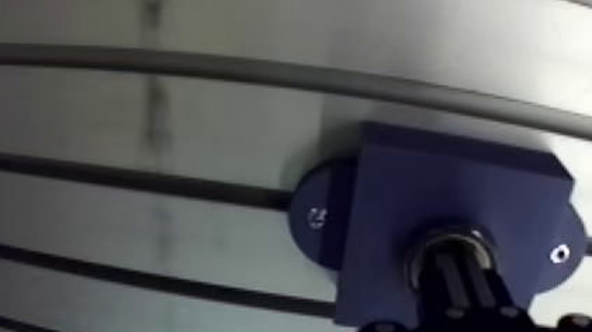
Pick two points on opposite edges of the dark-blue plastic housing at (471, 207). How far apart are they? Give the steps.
Physical span ≈ 10.5 cm
Endpoints: (294, 241), (572, 189)
Apparent span = sqrt((572 - 294)^2 + (241 - 189)^2) = 283 px
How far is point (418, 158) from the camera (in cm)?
17.5
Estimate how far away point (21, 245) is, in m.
0.225
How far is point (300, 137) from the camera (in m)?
0.198
